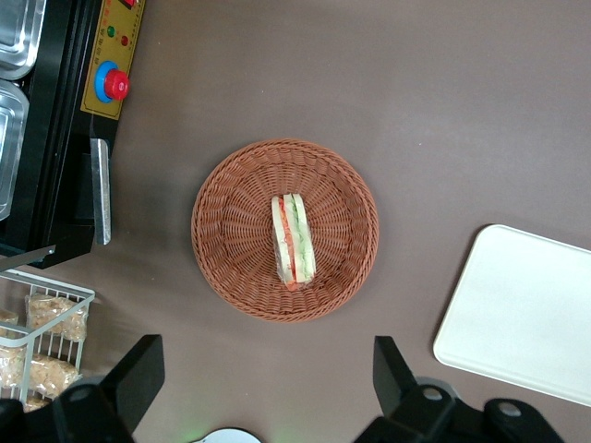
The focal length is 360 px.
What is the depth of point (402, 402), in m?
0.103
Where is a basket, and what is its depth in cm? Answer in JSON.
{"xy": [226, 221], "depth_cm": 60.6}
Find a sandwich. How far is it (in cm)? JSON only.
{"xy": [294, 241], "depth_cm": 52.5}
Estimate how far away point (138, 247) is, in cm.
63.3
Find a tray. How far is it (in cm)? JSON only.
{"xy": [525, 314], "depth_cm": 61.3}
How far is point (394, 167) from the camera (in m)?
0.582
